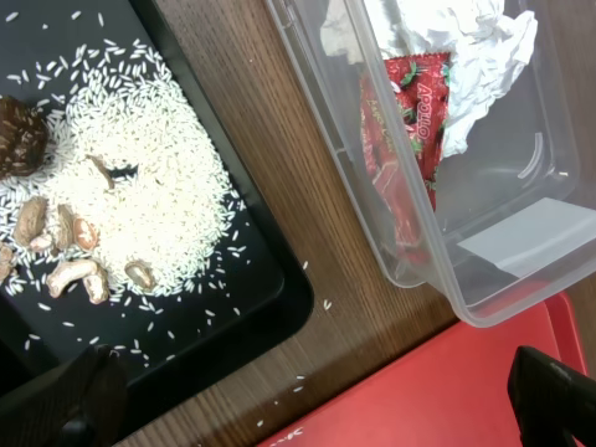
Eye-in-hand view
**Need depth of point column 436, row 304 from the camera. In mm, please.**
Its depth is about 323 mm.

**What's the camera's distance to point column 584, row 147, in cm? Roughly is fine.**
30 cm from the camera.

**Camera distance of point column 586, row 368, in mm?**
Around 384 mm.

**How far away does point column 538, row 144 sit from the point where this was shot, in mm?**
313 mm or so.

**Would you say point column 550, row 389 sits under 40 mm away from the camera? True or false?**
false

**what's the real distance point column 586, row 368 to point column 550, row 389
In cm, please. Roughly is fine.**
About 41 cm.

